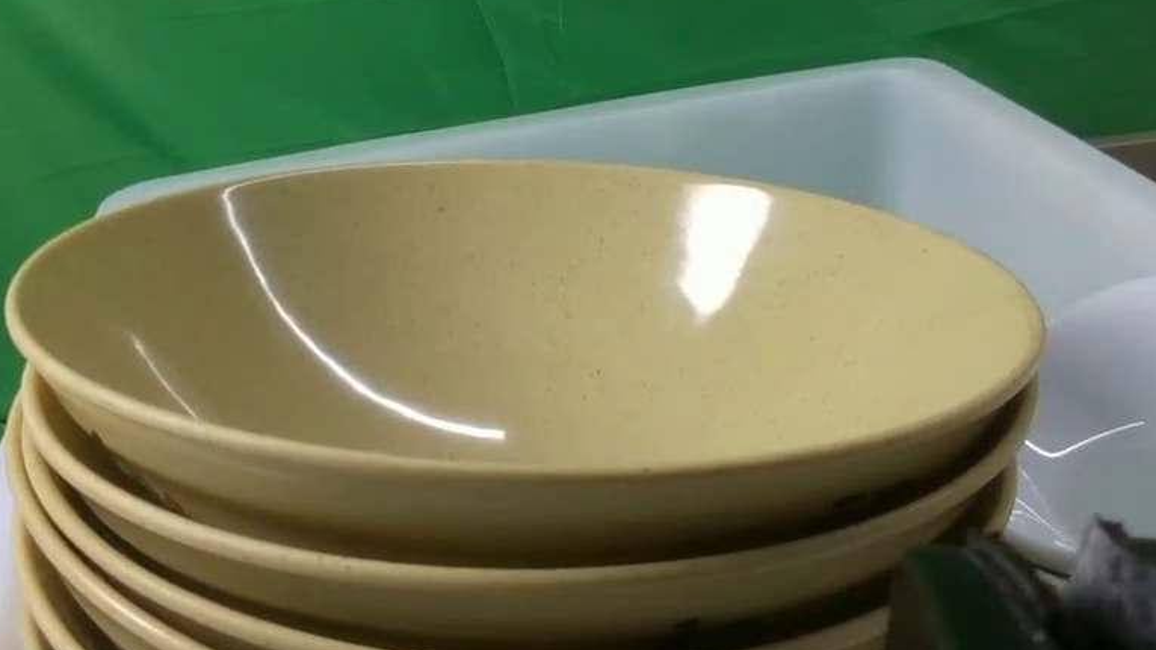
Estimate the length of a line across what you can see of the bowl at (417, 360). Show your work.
Actual span: about 17.8 cm
Edge pixels: (30, 363), (1034, 363)
Span in pixels = 1034 - 30 = 1004 px
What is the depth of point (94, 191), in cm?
66.8
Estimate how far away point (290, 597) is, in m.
0.223
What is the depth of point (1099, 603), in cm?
11.2
